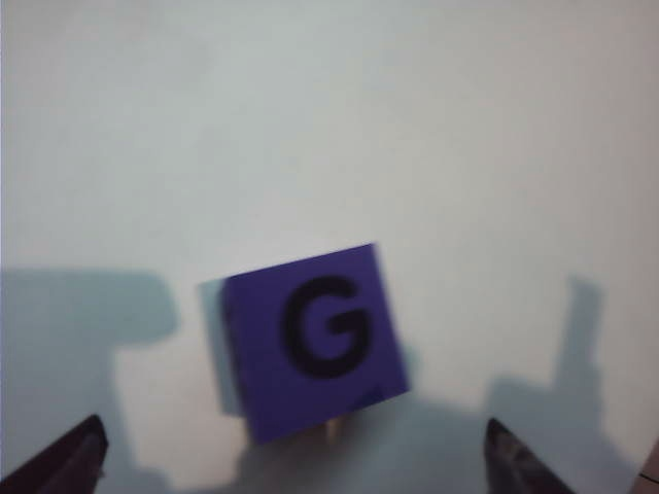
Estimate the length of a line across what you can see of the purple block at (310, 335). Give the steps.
Actual size ~ 4.8 cm
Edges: (293, 262), (330, 417)
Apparent size = sqrt((330 - 293)**2 + (417 - 262)**2) = 159 px
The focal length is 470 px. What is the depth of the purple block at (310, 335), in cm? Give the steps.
Depth = focal length * actual size / apparent size = 470 * 4.8 / 159 = 14.2 cm
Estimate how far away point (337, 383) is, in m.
0.144
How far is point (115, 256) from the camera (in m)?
0.178
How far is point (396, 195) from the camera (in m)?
0.218
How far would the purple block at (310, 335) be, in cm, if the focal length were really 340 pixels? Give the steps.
Depth = focal length * actual size / apparent size = 340 * 4.8 / 159 = 10.3 cm
